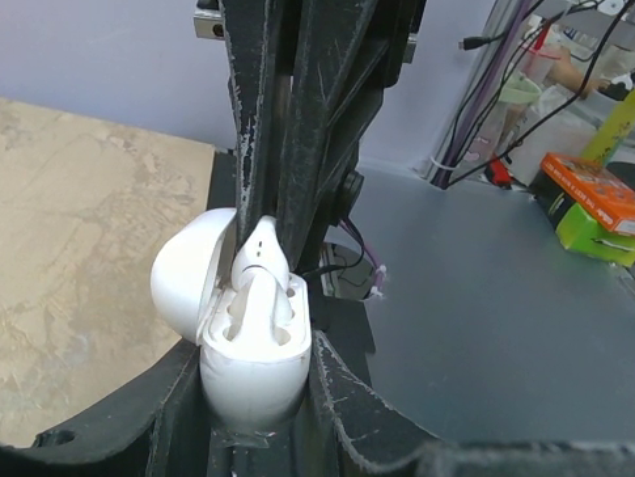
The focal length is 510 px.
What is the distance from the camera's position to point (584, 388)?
497 mm

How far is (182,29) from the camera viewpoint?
0.647m

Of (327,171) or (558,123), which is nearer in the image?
(327,171)

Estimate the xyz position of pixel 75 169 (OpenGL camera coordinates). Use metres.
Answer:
(-0.266, 0.075, -0.545)

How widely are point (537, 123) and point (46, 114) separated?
69.8 cm

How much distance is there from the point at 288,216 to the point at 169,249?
0.038 m

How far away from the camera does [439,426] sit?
1.320 ft

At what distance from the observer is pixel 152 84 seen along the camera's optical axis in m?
0.682

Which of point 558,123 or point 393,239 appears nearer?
point 393,239

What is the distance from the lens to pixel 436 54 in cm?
70.0

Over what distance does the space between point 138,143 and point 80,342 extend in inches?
13.13

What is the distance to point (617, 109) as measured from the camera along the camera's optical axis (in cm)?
83.3

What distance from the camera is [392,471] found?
1.60 inches

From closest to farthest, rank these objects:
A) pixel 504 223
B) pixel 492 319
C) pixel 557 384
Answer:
pixel 557 384
pixel 492 319
pixel 504 223

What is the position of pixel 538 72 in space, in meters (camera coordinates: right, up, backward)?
(0.373, 0.279, -0.890)

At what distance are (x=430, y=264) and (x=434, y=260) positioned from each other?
0.042 feet

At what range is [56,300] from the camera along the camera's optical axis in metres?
0.392

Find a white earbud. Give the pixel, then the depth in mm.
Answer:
[254,258], 129 mm

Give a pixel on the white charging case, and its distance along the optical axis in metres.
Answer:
[252, 363], 0.100 metres
